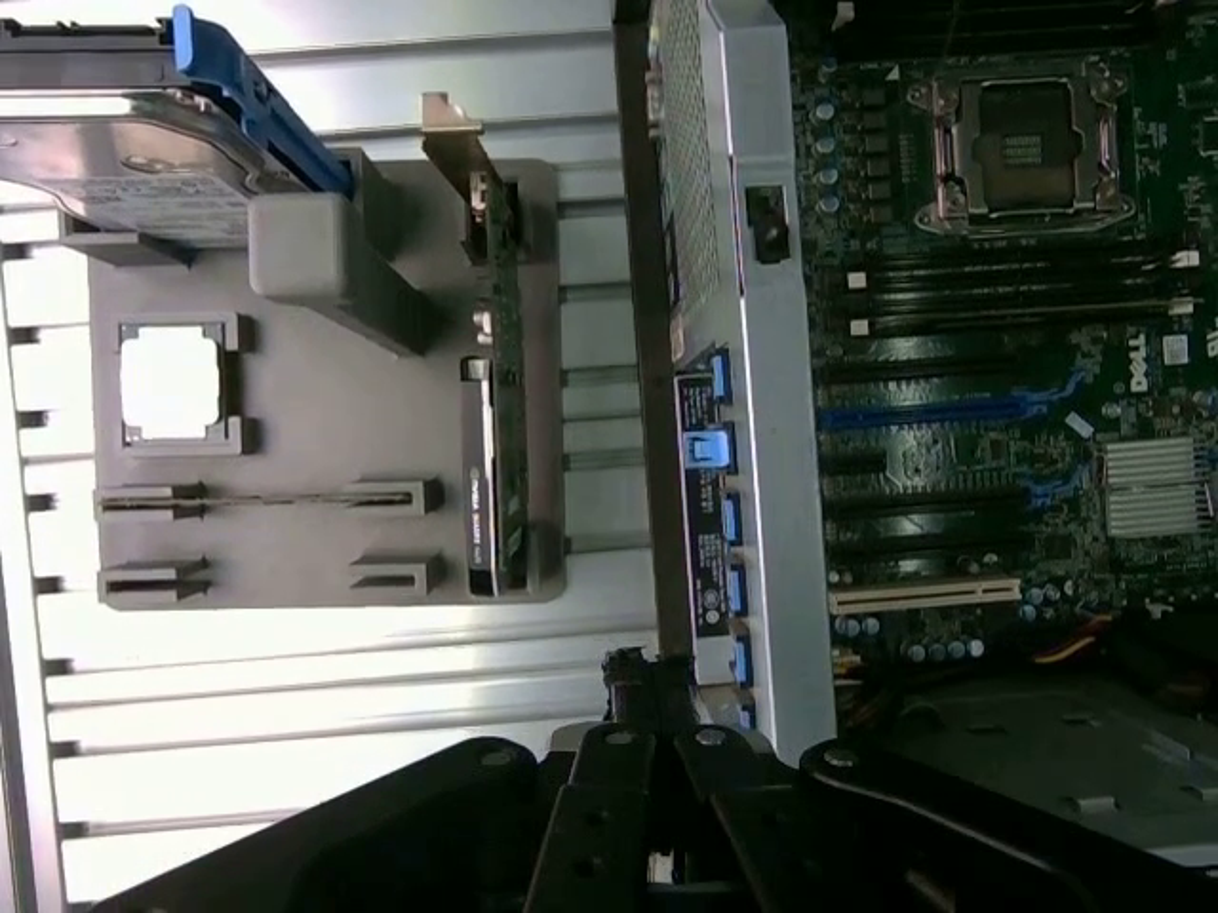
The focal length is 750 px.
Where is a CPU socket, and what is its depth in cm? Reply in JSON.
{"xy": [1024, 134], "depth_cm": 33.4}
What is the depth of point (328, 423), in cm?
35.0
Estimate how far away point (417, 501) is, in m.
0.328
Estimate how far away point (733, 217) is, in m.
0.190
